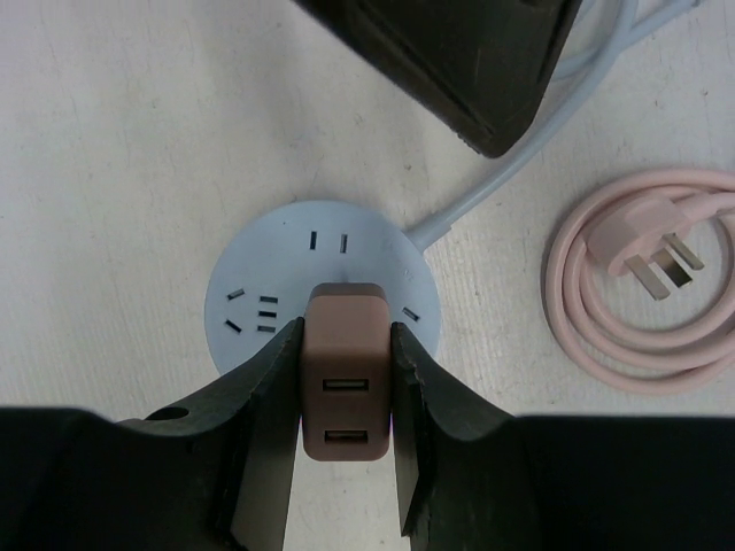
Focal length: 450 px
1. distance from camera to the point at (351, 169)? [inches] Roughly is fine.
8 inches
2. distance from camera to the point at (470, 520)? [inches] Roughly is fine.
2 inches
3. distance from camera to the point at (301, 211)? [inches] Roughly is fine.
7 inches
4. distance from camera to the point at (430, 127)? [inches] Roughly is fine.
8 inches
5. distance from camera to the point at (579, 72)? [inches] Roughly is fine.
8 inches
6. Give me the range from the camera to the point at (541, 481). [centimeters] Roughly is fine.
3 centimeters
